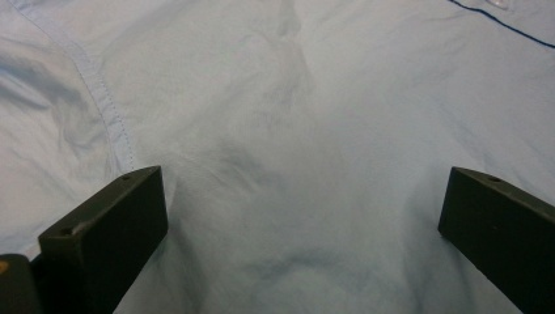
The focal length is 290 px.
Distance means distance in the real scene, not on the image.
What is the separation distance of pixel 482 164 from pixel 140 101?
17.6 centimetres

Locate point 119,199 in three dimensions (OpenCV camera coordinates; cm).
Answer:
(-3.6, 1.0, 6.5)

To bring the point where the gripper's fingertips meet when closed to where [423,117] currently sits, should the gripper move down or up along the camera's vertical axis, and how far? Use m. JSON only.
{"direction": "up", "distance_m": 0.029}

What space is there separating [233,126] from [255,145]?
0.015m

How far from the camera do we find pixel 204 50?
0.161 metres

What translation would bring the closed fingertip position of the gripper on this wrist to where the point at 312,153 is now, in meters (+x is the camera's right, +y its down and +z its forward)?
(0.007, -0.009, 0.025)

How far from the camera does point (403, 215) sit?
0.129 metres

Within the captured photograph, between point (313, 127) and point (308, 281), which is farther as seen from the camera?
point (313, 127)

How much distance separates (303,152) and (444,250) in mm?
70

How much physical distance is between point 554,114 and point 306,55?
13.7cm

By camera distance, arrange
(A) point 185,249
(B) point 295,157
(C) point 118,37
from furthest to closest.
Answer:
(C) point 118,37
(B) point 295,157
(A) point 185,249

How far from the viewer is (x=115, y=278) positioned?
6.3 centimetres

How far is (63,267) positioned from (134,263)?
0.071ft

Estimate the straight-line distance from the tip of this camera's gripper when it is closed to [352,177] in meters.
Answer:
0.035

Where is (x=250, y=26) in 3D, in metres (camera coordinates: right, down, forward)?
(-0.016, -0.077, 0.168)

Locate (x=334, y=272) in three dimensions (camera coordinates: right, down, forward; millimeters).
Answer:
(25, 50, 123)

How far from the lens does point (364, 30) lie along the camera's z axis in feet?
0.560

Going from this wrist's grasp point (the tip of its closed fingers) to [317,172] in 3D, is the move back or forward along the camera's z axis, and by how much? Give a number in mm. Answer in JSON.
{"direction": "forward", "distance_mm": 22}

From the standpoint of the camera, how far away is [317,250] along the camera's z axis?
0.123 m

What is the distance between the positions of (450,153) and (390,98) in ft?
0.135

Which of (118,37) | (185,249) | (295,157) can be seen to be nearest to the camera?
(185,249)

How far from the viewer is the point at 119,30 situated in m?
0.167

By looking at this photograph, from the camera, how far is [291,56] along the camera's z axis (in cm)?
16.1

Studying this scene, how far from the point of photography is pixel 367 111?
14.9 cm

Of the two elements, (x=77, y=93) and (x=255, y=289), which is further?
(x=77, y=93)

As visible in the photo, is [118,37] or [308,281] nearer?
[308,281]

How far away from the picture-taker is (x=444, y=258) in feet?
0.347
